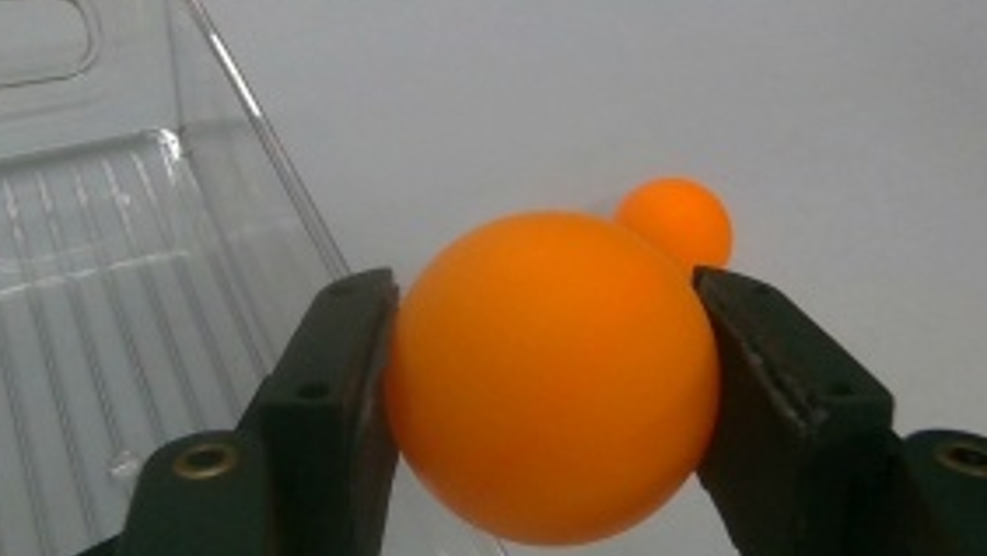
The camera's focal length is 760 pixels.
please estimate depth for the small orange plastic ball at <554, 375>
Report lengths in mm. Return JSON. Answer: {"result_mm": 70}
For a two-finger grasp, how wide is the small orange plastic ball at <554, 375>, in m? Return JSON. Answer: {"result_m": 0.03}
